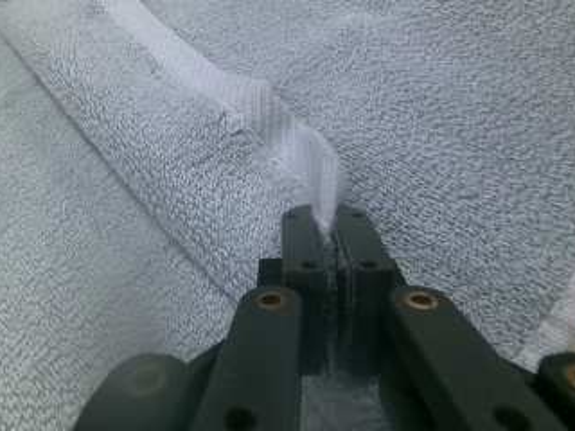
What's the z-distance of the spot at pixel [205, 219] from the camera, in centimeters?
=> 12.7 cm
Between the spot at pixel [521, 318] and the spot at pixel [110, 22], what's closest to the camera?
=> the spot at pixel [521, 318]
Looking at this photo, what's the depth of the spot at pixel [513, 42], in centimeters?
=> 16.7 cm
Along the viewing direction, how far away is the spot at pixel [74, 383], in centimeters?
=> 10.6 cm
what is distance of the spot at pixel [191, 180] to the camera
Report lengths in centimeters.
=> 14.0 cm
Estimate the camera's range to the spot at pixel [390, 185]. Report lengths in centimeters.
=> 13.2 cm
